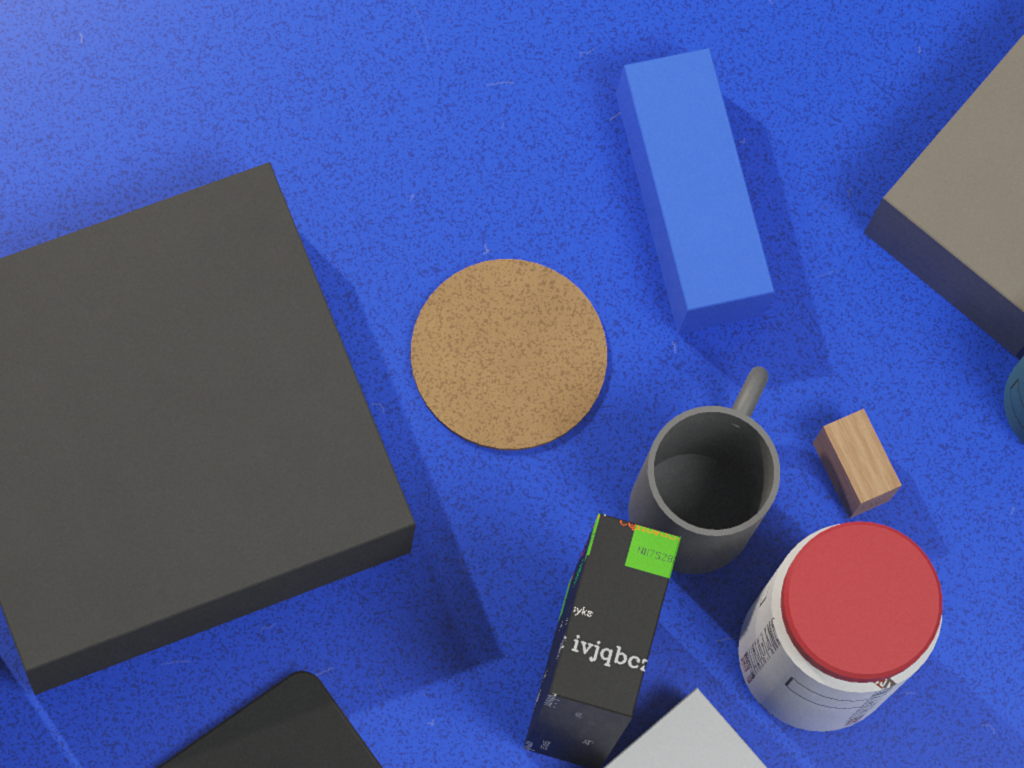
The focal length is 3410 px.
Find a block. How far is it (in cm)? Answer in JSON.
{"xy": [694, 191], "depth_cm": 175.1}
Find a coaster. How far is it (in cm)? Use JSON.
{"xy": [508, 354], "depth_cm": 176.6}
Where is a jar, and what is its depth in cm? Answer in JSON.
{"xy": [840, 626], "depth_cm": 159.7}
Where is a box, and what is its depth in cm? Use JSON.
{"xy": [602, 642], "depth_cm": 156.2}
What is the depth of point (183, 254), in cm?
170.0
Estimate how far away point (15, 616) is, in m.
1.65
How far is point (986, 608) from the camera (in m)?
1.75
